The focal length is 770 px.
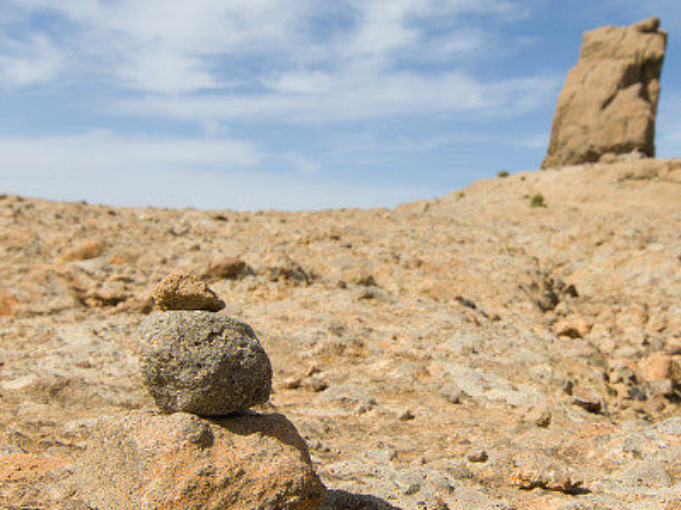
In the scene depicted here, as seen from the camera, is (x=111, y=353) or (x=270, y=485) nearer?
(x=270, y=485)

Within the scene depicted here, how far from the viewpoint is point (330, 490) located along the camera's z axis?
359 centimetres

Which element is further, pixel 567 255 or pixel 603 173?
pixel 603 173

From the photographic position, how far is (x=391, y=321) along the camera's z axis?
24.0 ft

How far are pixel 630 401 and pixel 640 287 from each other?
4.24m

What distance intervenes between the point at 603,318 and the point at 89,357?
18.2 ft

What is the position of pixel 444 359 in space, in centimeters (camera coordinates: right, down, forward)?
(87, 87, 636)

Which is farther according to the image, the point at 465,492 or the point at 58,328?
the point at 58,328

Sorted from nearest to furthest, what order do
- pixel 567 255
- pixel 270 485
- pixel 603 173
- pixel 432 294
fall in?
pixel 270 485, pixel 432 294, pixel 567 255, pixel 603 173

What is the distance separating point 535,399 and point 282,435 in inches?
117

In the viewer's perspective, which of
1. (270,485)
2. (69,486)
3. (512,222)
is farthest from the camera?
(512,222)

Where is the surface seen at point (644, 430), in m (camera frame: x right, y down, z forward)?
(1.83, 1.07, 4.41)

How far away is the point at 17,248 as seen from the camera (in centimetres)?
888

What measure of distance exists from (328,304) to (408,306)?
0.81m

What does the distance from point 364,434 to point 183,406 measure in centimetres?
195

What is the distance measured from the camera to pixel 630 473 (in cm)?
386

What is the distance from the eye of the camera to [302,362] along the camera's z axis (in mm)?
6252

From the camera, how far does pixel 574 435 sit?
4.63 meters

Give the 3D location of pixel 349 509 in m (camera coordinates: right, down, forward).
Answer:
(0.05, 1.10, 3.36)

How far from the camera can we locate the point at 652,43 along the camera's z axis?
79.4ft

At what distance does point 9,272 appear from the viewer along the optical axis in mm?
8139

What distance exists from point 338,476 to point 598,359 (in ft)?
12.2

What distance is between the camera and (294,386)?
577 cm
